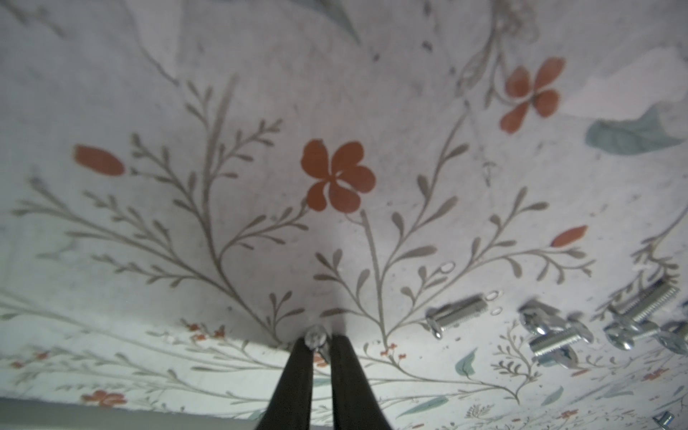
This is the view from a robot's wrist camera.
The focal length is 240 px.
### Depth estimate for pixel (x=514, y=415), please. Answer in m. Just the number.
0.171

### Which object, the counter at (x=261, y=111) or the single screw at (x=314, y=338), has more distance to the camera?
single screw

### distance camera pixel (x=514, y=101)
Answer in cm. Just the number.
5.3

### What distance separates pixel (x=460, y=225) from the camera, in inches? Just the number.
2.7

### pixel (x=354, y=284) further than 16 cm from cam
No.

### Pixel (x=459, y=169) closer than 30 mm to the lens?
No.

